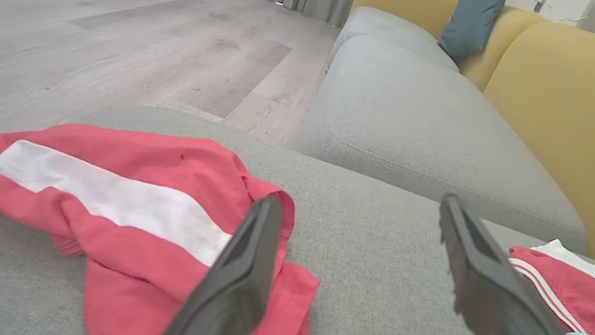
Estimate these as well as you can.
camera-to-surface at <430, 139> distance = 73.4 centimeters
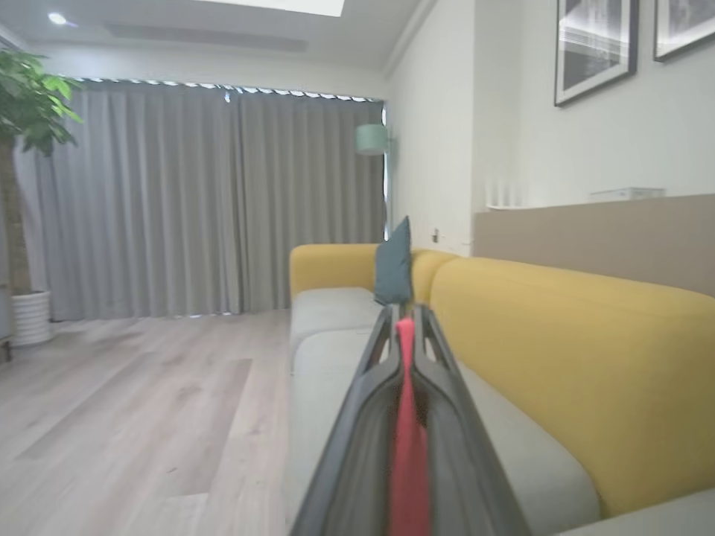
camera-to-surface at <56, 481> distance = 122.7 centimeters
